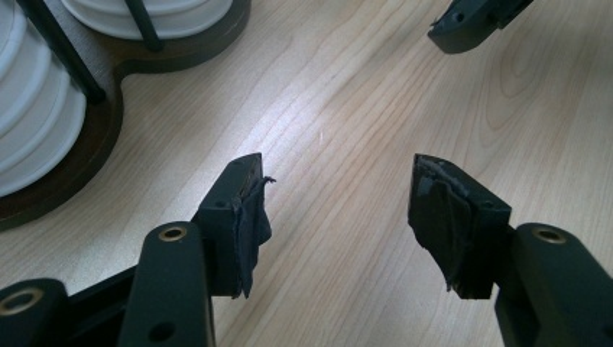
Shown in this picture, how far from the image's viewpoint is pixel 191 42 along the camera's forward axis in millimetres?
160

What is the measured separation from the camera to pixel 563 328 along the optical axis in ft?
0.159

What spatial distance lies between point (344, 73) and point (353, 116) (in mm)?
29

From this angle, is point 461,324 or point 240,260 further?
point 461,324

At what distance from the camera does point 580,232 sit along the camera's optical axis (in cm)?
17.5

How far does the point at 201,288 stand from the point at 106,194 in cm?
10.8

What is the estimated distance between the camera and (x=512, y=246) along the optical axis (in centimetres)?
6.9

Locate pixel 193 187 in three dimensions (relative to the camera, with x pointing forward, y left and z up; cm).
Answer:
(14.5, 5.3, -0.6)

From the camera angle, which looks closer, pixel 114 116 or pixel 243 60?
pixel 114 116

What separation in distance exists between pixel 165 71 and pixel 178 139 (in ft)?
0.128

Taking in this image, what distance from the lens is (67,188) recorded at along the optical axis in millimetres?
128

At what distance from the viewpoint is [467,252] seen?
0.072 metres

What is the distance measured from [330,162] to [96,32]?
13.1cm

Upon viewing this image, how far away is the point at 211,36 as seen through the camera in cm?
16.4

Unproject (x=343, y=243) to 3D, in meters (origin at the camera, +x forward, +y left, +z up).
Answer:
(0.149, -0.017, -0.033)

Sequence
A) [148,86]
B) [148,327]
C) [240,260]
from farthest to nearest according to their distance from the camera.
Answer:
[148,86] > [240,260] > [148,327]

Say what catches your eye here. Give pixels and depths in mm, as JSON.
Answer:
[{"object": "lowest cup rims", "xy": [36, 109], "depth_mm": 108}]

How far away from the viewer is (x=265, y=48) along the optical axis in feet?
0.590
